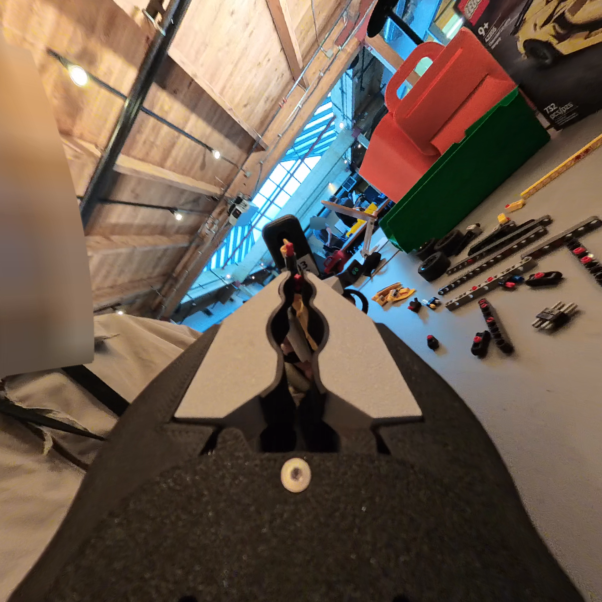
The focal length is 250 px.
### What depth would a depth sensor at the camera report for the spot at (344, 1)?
384 centimetres.

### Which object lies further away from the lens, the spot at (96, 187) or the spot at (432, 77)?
The spot at (96, 187).

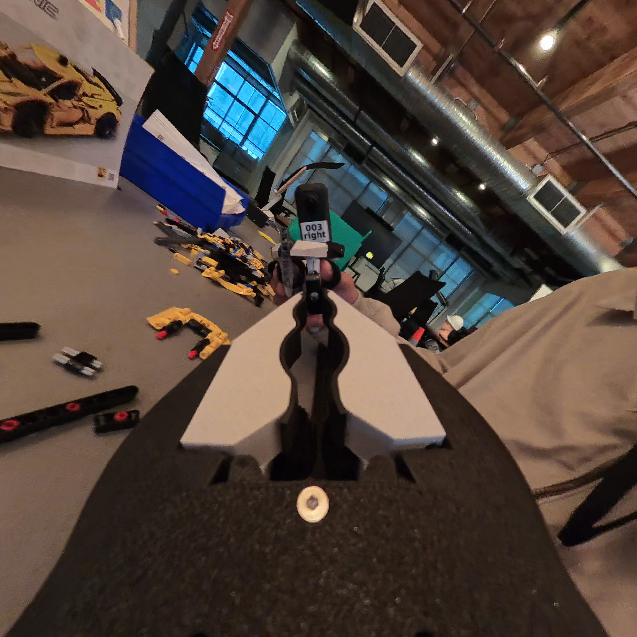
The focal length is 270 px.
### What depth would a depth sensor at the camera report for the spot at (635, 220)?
334 centimetres.

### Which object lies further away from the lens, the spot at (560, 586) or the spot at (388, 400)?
The spot at (388, 400).

